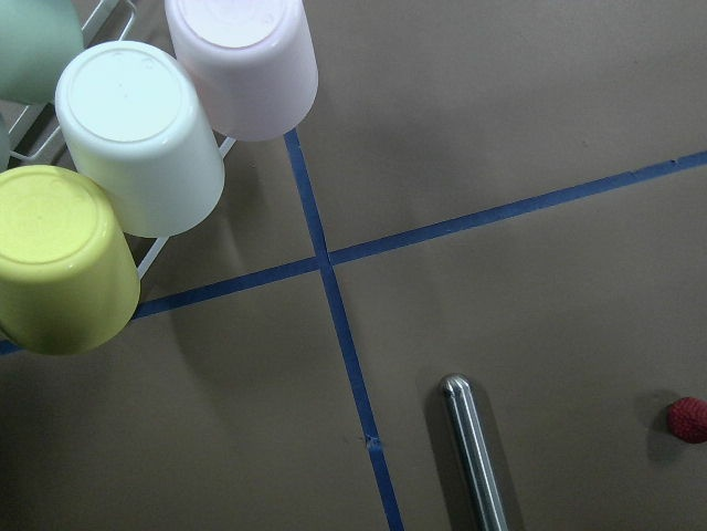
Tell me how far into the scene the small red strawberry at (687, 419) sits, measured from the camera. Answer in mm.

It's 348 mm away.

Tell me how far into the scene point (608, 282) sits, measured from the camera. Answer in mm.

It's 370 mm away.

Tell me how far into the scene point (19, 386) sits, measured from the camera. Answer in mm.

It's 361 mm away.

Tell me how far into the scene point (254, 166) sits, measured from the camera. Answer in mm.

It's 367 mm away.

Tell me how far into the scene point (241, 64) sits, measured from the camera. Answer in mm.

It's 219 mm away.

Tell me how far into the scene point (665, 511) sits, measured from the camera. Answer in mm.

It's 368 mm away.

